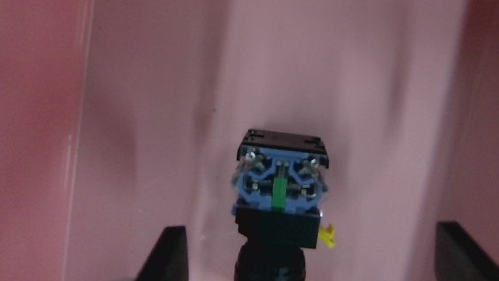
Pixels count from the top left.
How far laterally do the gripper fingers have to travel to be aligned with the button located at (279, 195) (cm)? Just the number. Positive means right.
-1.1
